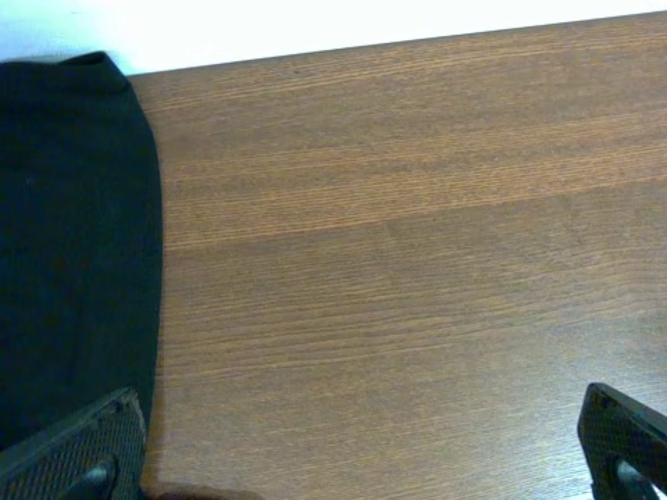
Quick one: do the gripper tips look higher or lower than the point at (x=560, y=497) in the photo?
Higher.
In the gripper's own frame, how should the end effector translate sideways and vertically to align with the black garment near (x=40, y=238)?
Left: 248 millimetres / down: 70 millimetres.
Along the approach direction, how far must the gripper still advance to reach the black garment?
Approximately 239 millimetres.
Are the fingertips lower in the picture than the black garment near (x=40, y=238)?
Yes.
